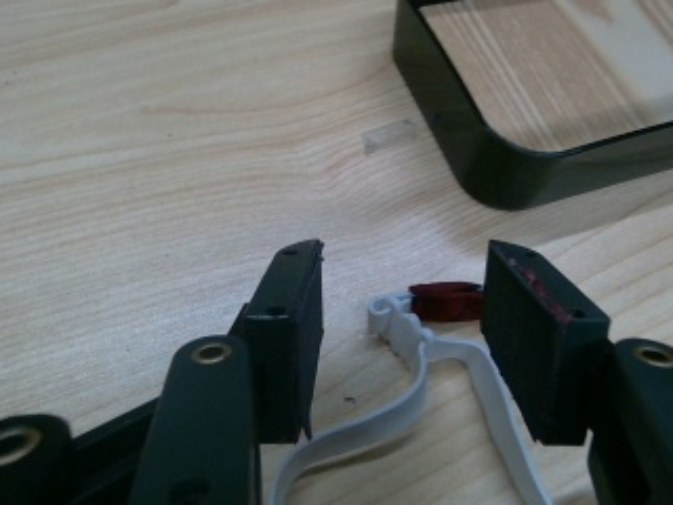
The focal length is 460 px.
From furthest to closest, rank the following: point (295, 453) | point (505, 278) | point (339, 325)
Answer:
point (339, 325) > point (295, 453) > point (505, 278)

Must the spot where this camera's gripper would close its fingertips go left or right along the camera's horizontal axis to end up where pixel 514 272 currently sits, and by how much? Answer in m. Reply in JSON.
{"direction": "right", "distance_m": 0.017}

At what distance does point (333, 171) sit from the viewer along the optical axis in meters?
0.16

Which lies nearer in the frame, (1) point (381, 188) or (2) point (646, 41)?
(1) point (381, 188)

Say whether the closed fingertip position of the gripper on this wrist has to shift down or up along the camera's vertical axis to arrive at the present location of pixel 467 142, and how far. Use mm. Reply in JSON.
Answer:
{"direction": "up", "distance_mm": 41}

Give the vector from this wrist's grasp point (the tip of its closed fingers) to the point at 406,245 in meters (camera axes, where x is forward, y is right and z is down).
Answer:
(0.033, 0.007, -0.009)

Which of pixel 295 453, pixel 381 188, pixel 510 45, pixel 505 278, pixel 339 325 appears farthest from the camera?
pixel 510 45

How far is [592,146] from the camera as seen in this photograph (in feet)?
0.42

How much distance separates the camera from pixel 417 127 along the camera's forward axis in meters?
0.17

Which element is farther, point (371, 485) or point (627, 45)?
point (627, 45)

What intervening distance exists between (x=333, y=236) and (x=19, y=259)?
0.09 meters

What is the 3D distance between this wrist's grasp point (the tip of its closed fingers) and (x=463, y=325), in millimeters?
32

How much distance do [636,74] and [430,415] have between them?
6.04 inches

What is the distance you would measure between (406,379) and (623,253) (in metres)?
0.09

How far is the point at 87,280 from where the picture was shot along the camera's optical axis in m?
0.14

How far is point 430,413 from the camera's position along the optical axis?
4.77 inches

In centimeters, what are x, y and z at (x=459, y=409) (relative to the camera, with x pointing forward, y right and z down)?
(12.2, 3.3, 4.2)

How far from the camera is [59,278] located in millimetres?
136

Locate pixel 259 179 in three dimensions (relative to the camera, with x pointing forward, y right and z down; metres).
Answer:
(0.154, -0.025, -0.024)

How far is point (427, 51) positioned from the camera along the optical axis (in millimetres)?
150

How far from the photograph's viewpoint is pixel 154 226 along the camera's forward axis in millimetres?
144

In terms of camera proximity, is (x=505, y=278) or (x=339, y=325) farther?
(x=339, y=325)

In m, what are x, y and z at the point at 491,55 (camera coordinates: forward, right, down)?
(0.171, 0.059, -0.076)

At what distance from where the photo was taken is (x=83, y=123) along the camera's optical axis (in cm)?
16.2

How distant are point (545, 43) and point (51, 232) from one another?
18.9cm

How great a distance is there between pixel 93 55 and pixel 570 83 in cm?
18.2

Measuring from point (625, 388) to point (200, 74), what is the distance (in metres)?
0.17
